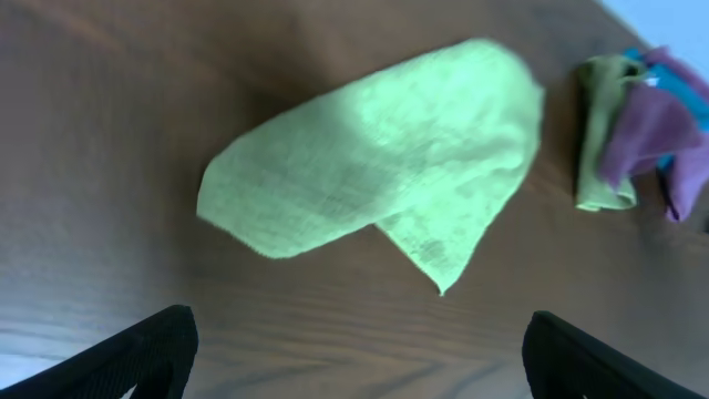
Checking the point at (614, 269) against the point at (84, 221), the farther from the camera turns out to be the point at (614, 269).
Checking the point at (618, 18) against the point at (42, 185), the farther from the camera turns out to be the point at (618, 18).
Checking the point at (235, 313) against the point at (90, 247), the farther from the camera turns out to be the point at (235, 313).
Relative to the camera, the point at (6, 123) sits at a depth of 18.6 cm.
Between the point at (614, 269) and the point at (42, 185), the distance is 61.0 cm.
